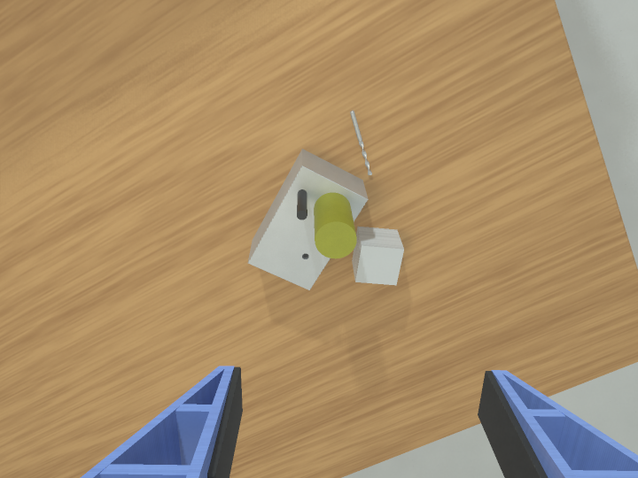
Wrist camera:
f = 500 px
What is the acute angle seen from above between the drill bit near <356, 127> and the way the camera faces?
15°.

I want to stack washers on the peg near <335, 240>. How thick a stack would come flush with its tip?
0.06 metres.

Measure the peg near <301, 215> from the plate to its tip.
0.04 metres.

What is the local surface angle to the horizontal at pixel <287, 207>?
0°.

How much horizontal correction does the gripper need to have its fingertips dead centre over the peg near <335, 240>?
0.11 metres.

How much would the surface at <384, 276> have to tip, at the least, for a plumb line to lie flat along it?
90°.

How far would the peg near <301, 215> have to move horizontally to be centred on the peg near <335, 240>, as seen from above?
0.03 metres.

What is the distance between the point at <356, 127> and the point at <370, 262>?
0.12 metres.

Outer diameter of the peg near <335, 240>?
0.03 metres.

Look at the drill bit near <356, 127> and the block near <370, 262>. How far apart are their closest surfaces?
0.05 metres.

